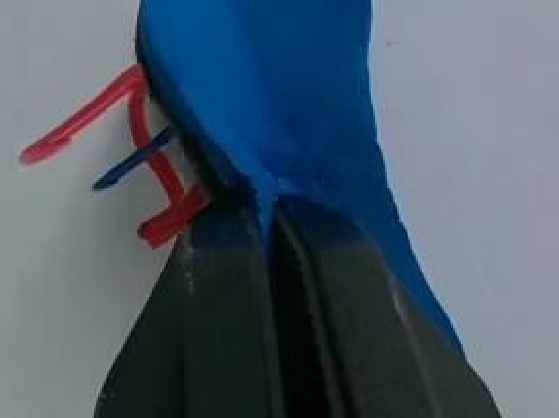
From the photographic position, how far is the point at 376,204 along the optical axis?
0.112 meters

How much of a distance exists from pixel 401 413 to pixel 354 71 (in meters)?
0.059

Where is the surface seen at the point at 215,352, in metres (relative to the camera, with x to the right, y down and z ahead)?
(-0.006, 0.012, 0.069)

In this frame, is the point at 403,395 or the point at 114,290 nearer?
the point at 403,395

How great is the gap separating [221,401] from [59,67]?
8.0 cm

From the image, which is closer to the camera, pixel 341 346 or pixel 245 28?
pixel 341 346

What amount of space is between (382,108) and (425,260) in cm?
2.4

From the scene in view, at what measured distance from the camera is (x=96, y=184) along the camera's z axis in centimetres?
12.4

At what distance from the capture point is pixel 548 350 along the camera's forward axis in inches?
4.53

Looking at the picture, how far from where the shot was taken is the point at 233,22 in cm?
11.5

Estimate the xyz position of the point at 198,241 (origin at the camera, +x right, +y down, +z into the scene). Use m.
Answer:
(-0.009, 0.003, 0.083)

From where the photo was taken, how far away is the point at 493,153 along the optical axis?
0.119 meters

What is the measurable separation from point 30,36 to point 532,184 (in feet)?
0.276

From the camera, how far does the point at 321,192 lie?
11.0 centimetres

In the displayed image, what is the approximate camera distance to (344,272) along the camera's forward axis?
0.251ft

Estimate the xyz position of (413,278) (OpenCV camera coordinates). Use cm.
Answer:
(1.8, 1.0, 11.4)

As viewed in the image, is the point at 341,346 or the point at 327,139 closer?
the point at 341,346

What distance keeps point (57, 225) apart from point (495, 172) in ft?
0.225

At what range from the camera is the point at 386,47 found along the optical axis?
0.121 meters

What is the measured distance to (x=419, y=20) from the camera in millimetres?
121
